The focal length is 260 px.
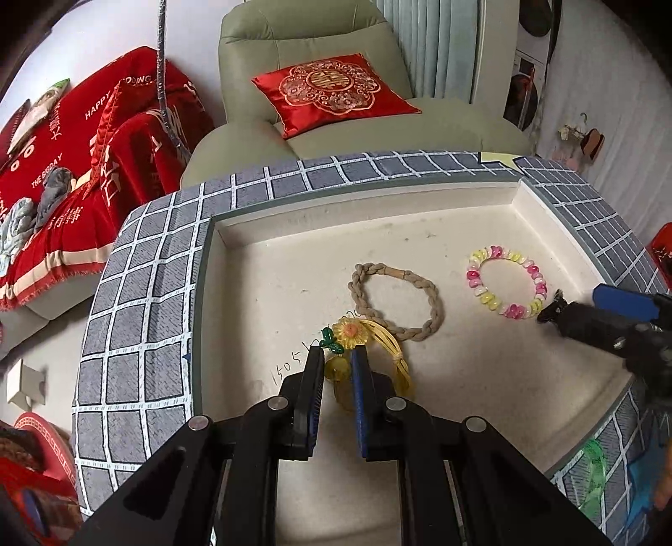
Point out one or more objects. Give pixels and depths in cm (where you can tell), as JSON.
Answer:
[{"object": "braided tan rope bracelet", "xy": [397, 300]}, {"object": "white grid", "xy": [139, 294], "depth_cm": 16.8}, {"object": "shallow cream tray", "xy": [235, 294], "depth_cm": 16.4}, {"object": "yellow sunflower hair tie", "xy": [351, 332]}]

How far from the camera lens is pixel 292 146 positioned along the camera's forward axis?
1.844ft

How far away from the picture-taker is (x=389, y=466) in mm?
102

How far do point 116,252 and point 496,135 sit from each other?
86.2cm

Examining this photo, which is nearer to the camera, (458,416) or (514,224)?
(458,416)

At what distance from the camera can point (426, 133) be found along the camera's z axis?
536mm

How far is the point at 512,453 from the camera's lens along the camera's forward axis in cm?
4.6

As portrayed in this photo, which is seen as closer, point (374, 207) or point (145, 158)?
point (374, 207)

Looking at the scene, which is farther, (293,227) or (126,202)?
(126,202)

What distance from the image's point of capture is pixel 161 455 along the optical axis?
4.6cm

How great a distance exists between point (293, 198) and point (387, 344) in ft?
0.395

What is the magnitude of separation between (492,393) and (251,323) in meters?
0.148

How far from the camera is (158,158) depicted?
480 mm

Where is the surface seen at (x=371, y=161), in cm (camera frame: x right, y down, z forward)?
(3.7, -14.5, 27.4)

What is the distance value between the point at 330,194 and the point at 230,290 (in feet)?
0.324

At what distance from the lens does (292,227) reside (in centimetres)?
19.1

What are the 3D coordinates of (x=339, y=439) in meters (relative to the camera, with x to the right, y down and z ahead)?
(0.000, 0.074, 0.111)

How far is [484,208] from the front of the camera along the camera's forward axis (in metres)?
0.216
